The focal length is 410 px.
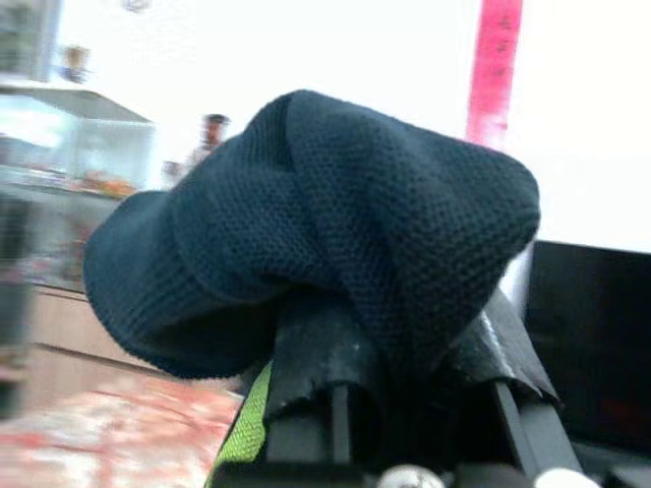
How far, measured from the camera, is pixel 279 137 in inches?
2.52

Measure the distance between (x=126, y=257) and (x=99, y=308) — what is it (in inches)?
0.53

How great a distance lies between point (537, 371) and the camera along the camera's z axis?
0.068m

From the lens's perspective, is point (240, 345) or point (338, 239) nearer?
point (338, 239)

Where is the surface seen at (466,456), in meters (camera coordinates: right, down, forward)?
(0.025, 0.038, 0.071)

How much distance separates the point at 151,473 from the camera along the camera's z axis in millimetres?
589

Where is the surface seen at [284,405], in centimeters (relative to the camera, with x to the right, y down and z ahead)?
(-0.6, 2.6, 6.5)

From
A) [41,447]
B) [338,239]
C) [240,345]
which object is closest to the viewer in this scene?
[338,239]

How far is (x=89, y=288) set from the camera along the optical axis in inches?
3.20

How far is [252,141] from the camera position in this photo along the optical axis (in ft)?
0.209

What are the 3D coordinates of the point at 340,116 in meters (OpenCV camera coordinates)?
(0.003, -0.018, 0.060)

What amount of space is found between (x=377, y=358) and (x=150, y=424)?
0.826 meters

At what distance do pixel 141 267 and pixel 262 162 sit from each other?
0.028 metres

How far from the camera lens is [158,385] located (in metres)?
0.945

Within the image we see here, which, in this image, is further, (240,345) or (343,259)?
(240,345)

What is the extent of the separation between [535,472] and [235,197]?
0.203 ft

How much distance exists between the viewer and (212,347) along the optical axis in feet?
0.254

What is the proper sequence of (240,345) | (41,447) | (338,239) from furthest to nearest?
(41,447) → (240,345) → (338,239)

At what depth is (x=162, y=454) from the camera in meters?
0.645

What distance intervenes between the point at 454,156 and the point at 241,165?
32 mm

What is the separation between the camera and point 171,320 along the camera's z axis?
0.068 m

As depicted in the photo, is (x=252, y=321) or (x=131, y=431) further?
(x=131, y=431)

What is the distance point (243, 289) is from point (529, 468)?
0.052 m
